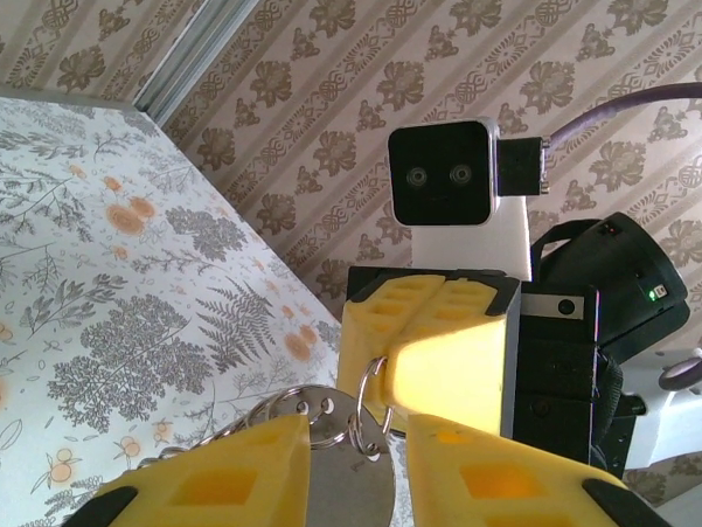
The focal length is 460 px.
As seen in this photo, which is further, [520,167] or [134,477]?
[520,167]

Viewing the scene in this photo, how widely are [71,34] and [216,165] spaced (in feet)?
0.860

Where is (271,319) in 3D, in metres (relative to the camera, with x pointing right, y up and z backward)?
(-0.096, -0.068, -0.550)

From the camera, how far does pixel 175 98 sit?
0.713 m

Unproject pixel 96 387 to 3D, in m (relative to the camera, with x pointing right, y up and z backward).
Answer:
(-0.183, -0.089, -0.324)

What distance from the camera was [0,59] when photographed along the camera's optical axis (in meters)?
0.476

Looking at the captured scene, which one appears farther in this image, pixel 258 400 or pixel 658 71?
pixel 658 71

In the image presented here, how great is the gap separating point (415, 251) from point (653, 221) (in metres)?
0.566

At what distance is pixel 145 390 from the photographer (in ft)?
1.156

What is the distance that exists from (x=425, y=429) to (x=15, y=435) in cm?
29.1

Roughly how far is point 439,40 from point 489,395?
0.607 m

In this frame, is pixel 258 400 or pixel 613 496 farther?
pixel 258 400

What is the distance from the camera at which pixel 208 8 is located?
650 millimetres

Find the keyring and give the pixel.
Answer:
(349,477)

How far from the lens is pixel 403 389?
111 millimetres

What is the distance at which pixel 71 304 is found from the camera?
356mm

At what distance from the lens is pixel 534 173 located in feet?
0.577

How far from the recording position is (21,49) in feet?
1.593
